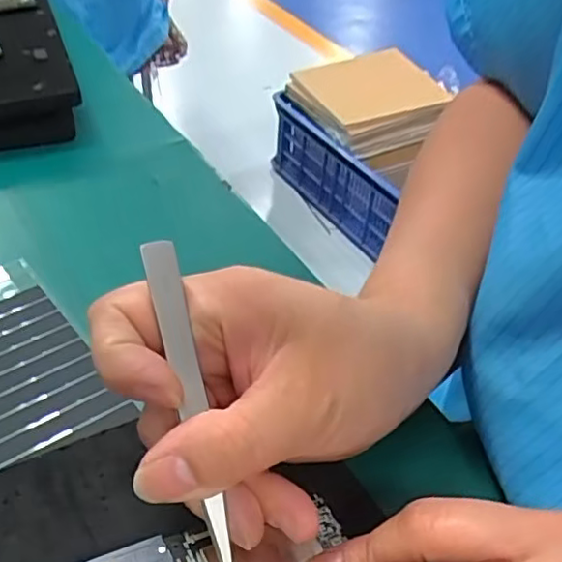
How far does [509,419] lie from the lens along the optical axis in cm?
23.7

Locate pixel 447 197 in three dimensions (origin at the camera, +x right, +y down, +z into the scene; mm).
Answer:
(72, -33, 314)

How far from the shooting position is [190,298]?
0.196 m

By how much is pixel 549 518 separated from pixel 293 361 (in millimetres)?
83

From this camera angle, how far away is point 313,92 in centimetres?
156.6

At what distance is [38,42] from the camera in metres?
0.465

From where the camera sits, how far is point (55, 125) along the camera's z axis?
1.377 feet

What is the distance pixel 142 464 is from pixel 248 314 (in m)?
0.056

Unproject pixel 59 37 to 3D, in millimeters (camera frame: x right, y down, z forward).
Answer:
(-162, -167, 485)

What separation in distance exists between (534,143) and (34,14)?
15.33 inches

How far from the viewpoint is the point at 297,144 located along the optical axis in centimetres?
161.9

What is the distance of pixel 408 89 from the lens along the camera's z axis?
5.479 ft

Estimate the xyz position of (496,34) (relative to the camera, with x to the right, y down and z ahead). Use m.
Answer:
(0.097, -0.108, 0.347)

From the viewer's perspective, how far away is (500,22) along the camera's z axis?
34.4cm

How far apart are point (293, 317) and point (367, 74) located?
153.1cm

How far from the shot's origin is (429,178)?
1.074 ft
